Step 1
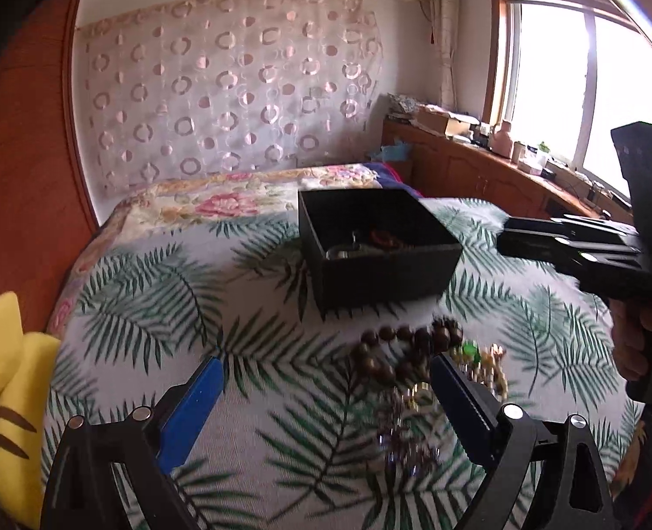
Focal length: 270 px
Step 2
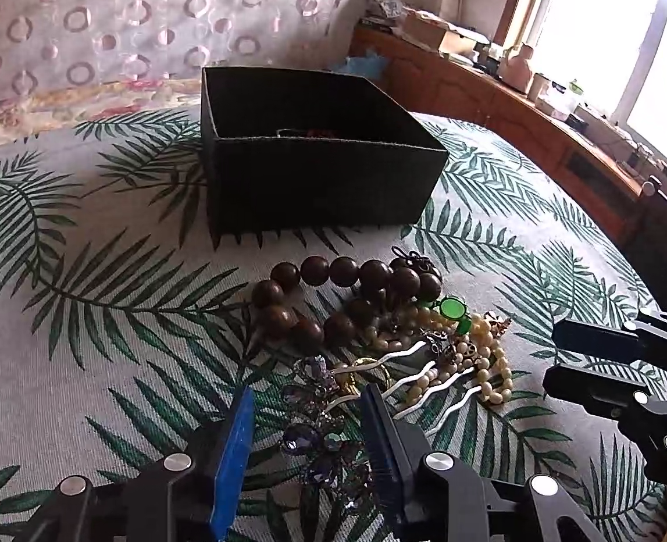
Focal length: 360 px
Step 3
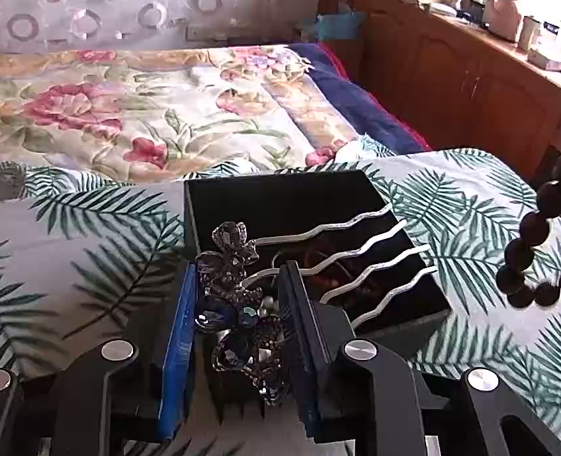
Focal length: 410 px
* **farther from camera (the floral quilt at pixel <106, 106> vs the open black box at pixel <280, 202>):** the floral quilt
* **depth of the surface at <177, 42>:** 191.2 centimetres
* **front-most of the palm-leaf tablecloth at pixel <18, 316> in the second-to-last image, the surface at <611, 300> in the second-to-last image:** the palm-leaf tablecloth at pixel <18, 316> in the second-to-last image
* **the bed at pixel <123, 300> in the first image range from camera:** 21.8 centimetres
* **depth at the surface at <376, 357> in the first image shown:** 18.6 centimetres
